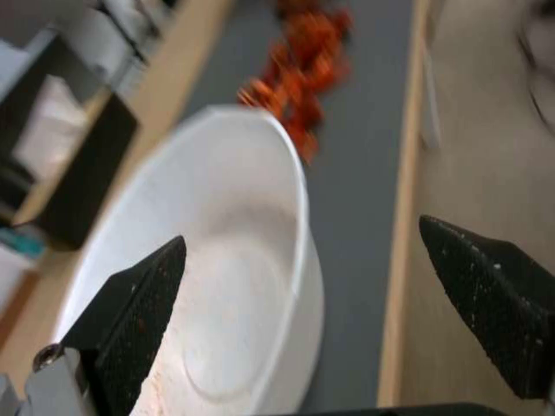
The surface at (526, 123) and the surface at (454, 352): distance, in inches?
30 inches
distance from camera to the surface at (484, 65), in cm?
128 centimetres
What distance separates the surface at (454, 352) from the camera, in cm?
91 centimetres
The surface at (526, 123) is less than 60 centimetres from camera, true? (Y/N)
N
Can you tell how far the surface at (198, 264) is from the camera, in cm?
33 centimetres
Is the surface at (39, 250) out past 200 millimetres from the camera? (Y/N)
Y
